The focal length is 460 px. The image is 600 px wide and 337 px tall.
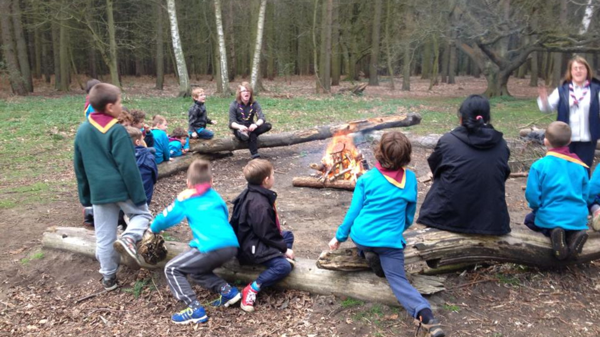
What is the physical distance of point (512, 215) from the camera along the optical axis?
19.7 ft

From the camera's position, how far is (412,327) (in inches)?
130

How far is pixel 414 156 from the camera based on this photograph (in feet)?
29.9

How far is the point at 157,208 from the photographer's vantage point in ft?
20.4

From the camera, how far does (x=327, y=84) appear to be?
22281 mm

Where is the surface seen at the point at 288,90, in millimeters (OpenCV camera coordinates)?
(-608, -4155, 24281)

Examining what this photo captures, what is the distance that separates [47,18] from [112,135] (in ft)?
59.9

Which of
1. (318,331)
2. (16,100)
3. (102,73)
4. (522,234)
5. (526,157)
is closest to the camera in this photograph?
(318,331)

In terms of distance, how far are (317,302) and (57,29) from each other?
24002 millimetres

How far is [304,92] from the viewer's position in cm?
2319

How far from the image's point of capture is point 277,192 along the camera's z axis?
7086 mm

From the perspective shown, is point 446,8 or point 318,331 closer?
point 318,331

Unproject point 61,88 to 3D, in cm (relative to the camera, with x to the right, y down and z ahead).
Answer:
(-1146, -383, 2197)

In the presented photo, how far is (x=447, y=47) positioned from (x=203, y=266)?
94.1 feet

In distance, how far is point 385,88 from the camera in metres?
25.5

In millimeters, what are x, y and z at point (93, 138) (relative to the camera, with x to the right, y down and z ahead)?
(-1718, -248, 3795)

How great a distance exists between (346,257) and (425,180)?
4188 mm

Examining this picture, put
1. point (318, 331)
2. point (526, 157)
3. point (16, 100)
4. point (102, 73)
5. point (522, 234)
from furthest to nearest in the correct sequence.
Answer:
point (102, 73), point (16, 100), point (526, 157), point (522, 234), point (318, 331)

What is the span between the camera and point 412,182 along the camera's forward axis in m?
3.51

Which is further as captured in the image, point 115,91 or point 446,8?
point 446,8

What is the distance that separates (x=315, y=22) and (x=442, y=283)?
849 inches

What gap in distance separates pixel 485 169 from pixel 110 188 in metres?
3.11
